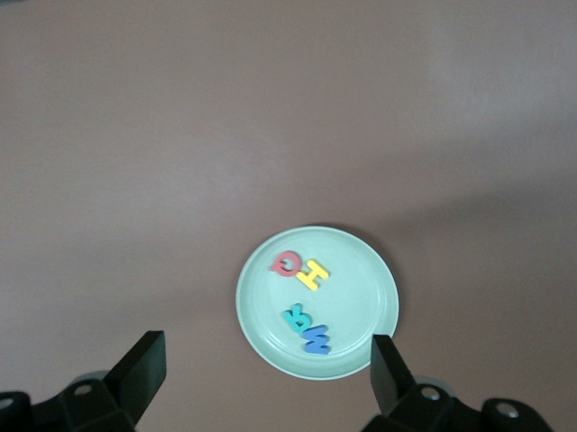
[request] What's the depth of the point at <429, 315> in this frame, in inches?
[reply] 17.4 in.
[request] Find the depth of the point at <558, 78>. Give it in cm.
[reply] 38.6 cm.
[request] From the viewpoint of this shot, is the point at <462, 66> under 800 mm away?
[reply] Yes.
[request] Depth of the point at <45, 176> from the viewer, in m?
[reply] 0.472 m.
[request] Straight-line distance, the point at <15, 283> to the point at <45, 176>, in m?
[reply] 0.168 m.
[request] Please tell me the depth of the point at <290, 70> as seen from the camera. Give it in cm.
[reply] 41.6 cm.
